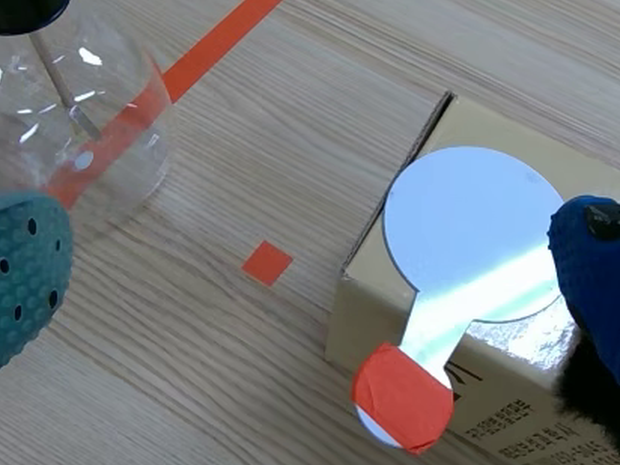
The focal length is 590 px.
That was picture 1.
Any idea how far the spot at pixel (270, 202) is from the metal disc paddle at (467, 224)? ~14.4 cm.
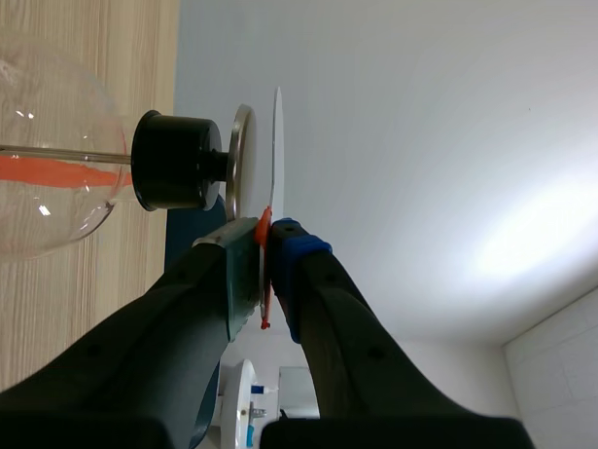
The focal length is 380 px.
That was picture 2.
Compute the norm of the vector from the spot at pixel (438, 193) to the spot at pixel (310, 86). ~67.1 cm.
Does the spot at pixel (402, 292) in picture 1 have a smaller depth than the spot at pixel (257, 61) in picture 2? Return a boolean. True
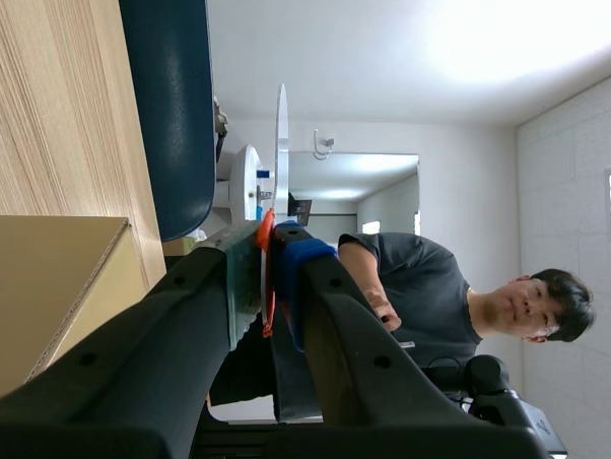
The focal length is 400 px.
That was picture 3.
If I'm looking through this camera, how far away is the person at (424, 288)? ~107.7 cm.
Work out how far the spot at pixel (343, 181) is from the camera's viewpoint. ~309.6 cm.
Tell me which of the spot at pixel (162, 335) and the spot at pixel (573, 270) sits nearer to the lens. The spot at pixel (162, 335).
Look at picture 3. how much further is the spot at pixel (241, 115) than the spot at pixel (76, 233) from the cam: ~237.4 cm.
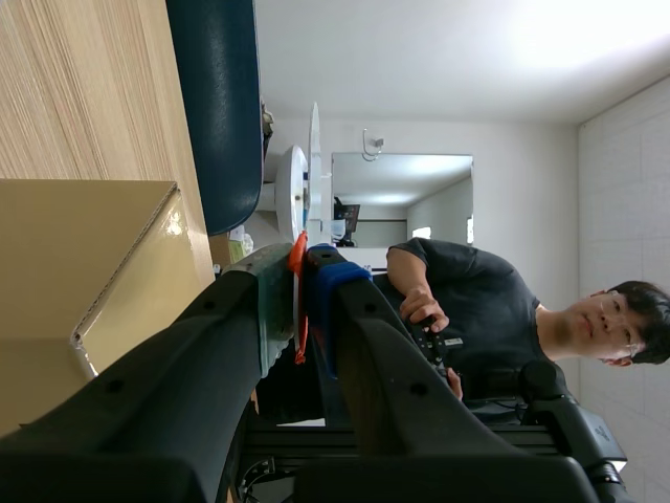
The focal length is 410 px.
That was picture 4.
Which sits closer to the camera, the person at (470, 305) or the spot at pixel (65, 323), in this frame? The spot at pixel (65, 323).
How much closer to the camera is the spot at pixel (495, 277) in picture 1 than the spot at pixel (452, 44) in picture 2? 79.6 cm.
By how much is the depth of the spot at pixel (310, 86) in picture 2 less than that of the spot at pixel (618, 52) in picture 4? 67.7 cm.
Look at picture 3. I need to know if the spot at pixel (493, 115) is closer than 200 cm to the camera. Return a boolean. False
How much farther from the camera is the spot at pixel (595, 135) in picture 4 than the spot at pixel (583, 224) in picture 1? 234.0 cm.
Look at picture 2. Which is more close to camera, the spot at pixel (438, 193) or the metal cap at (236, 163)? The metal cap at (236, 163).
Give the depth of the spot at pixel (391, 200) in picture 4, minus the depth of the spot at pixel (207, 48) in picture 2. 231.9 cm.
